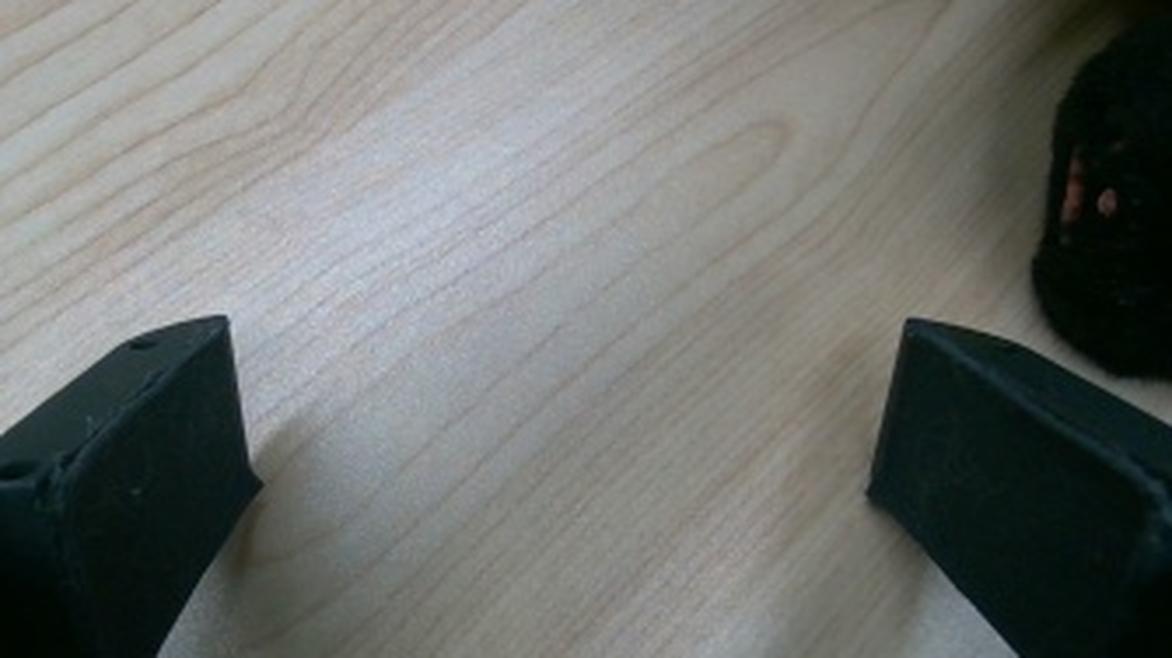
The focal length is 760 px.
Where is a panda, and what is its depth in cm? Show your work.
Location: (1163, 194)
Edges: (1144, 19), (1144, 376)
Span in the image = 376 − 19 = 357 px
Actual span ≈ 4.7 cm
Distance = focal length × actual span ÷ span in the image = 760 × 4.7 ÷ 357 = 10.0 cm
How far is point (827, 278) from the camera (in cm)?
11.1
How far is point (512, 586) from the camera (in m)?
0.093
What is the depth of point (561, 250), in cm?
11.2
